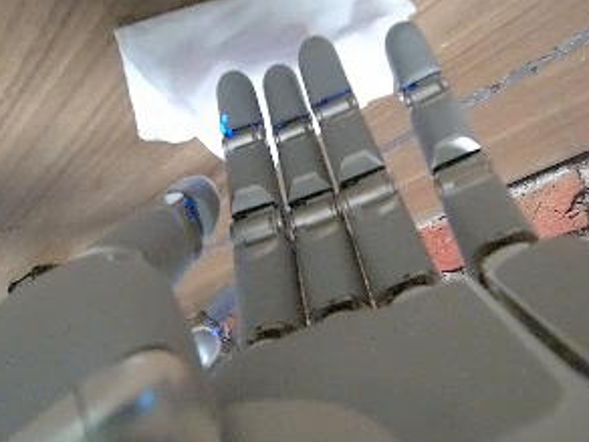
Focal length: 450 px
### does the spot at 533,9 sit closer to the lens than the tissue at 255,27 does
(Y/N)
N.

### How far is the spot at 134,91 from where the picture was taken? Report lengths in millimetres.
About 187 mm.

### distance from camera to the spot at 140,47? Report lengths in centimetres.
About 16.6 cm.

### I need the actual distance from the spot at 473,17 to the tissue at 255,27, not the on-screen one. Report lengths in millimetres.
About 104 mm.

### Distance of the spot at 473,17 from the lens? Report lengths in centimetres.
About 20.5 cm.

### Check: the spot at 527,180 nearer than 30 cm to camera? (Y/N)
N.

